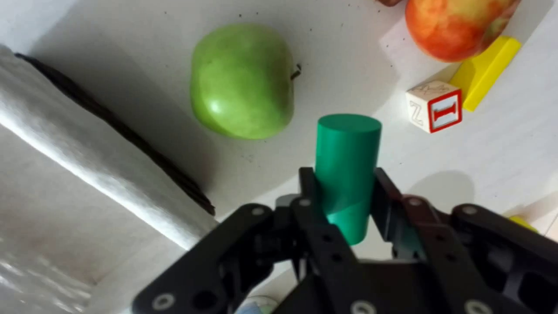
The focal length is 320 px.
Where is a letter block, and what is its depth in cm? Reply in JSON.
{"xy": [436, 107], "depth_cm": 25.2}
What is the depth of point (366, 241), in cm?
34.0
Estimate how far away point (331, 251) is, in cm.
9.2
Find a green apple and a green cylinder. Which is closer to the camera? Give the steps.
Green apple: at (242, 83), depth: about 18.8 cm
Green cylinder: at (347, 148), depth: about 14.3 cm
Depths: 14.3 < 18.8
Closer: green cylinder
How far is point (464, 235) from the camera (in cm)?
11.6
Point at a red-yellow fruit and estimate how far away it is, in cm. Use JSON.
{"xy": [457, 26], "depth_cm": 19.3}
